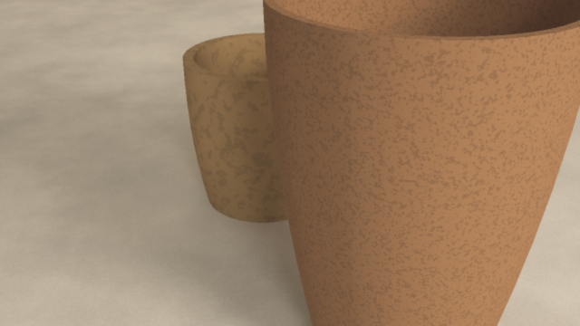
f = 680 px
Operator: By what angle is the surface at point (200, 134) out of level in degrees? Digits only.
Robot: 85
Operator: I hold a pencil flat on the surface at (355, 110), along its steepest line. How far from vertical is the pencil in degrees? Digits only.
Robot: 4
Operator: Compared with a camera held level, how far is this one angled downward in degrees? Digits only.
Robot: 27
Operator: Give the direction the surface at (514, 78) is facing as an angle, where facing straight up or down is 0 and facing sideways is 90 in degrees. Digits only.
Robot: 88
